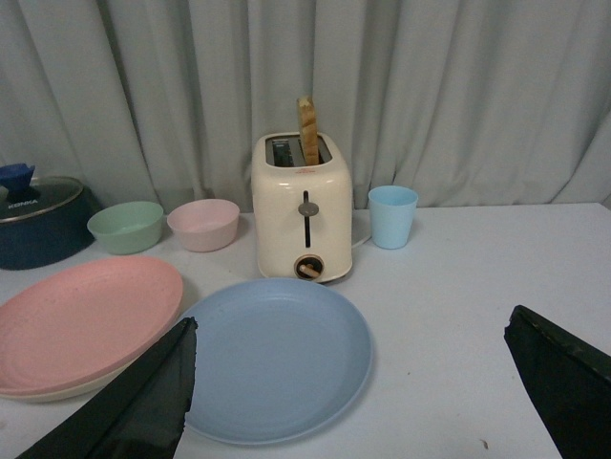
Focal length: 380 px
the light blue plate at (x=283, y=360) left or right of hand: left
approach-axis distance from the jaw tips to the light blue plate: 22 cm
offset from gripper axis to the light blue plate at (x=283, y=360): 3 cm left and 26 cm down
